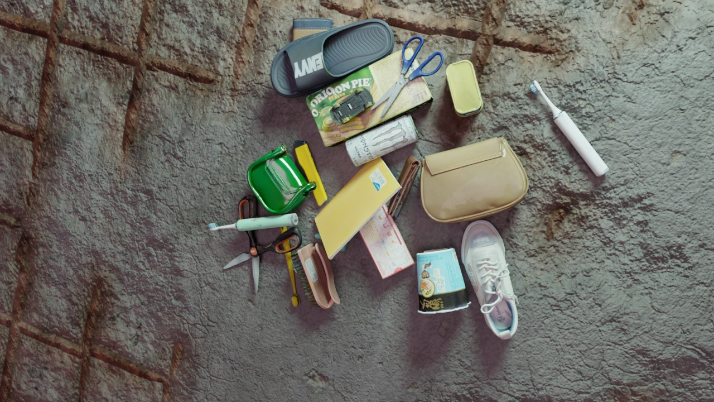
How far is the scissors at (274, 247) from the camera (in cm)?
116.0
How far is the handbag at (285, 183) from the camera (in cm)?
110.4
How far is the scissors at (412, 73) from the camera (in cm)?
98.8
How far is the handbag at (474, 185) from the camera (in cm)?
100.4
